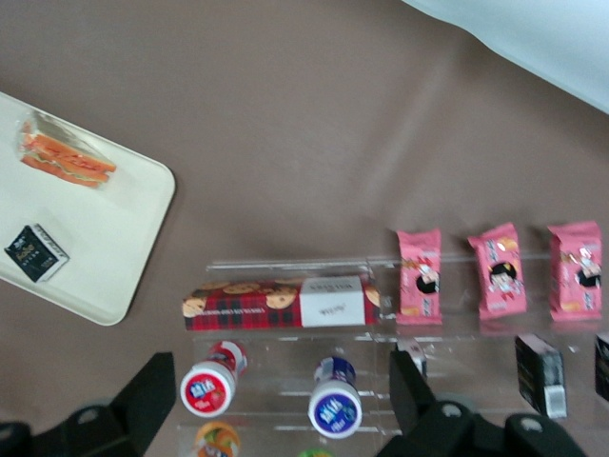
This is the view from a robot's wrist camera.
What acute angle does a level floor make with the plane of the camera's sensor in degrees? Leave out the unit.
6

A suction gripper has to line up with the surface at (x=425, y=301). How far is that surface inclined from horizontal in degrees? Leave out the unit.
5

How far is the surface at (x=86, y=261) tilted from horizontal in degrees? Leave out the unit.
0

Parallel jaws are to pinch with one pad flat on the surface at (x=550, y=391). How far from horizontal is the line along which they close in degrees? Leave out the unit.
87

